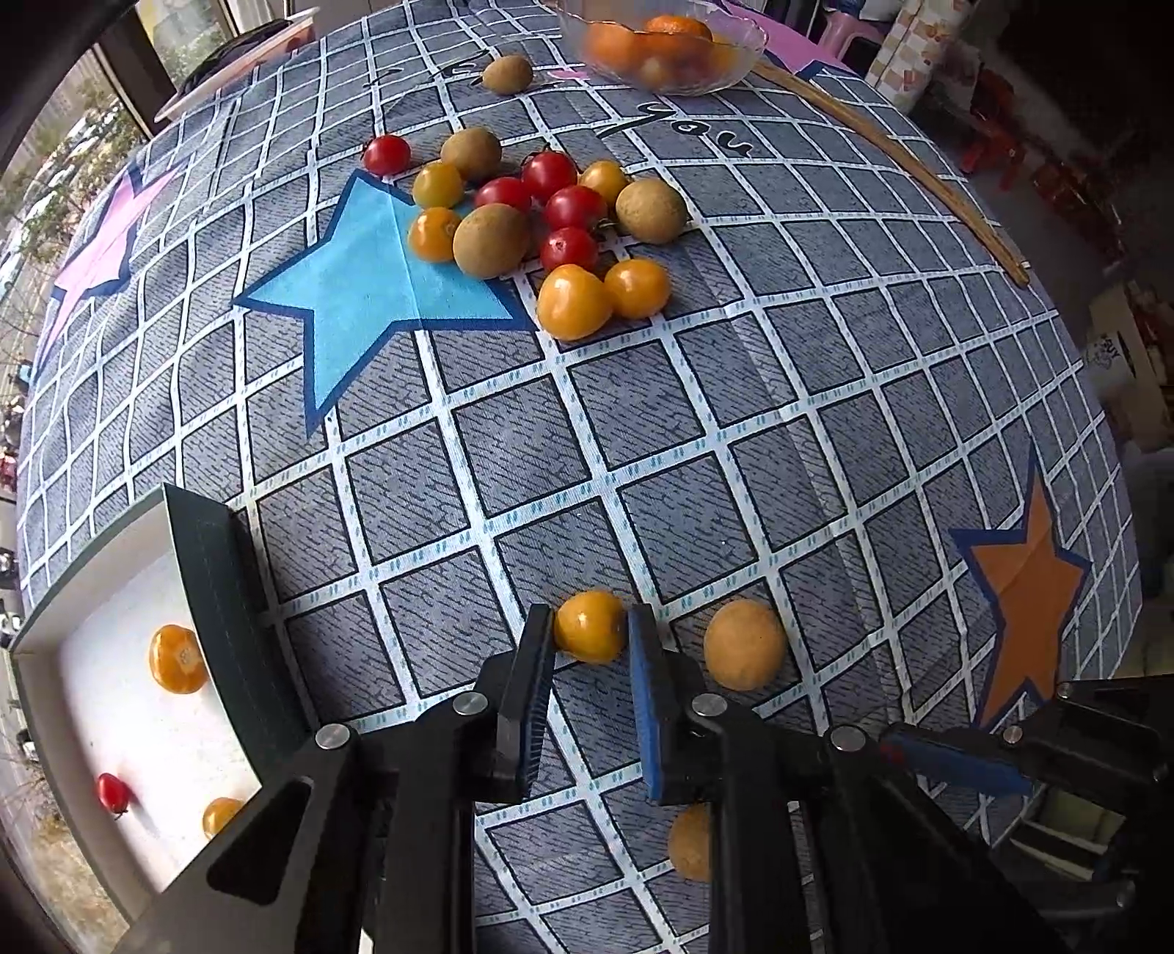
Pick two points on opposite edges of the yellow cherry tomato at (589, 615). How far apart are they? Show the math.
Actual span ≈ 2.0 cm
Opposite edges: (589, 589), (589, 664)
Span in the image = 664 − 589 = 75 px
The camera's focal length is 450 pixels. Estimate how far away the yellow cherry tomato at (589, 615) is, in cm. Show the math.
Depth = focal length × actual span ÷ span in the image = 450 × 2.0 ÷ 75 = 12.0 cm
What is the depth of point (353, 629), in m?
0.12
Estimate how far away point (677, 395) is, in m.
0.15
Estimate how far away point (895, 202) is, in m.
0.18
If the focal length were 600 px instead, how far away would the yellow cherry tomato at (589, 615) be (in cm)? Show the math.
Depth = focal length × actual span ÷ span in the image = 600 × 2.0 ÷ 75 = 16.0 cm
